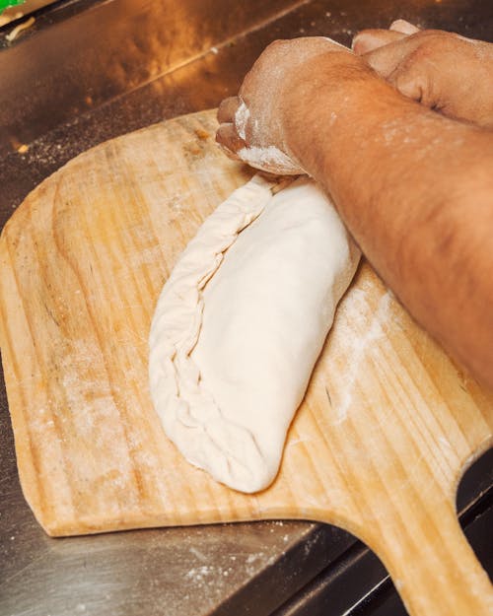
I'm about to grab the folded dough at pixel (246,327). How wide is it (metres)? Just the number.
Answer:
0.139
